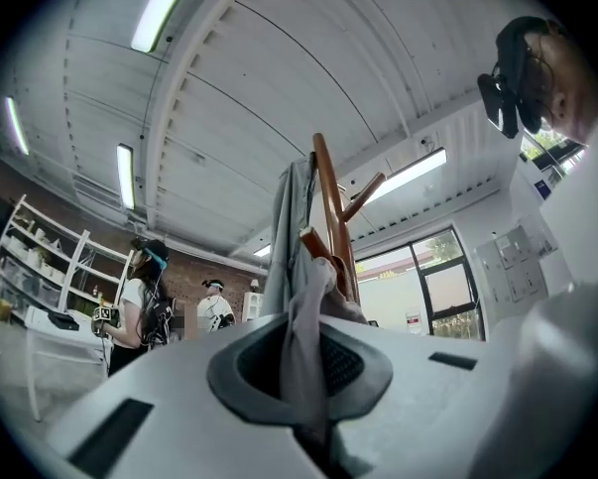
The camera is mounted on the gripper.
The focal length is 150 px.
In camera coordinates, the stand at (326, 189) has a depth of 0.3 meters.
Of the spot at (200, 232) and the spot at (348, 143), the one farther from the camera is the spot at (200, 232).
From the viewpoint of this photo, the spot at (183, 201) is 2.1 meters away.
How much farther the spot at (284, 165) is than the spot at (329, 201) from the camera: 1.4 meters.
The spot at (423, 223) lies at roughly 2.4 meters from the camera.
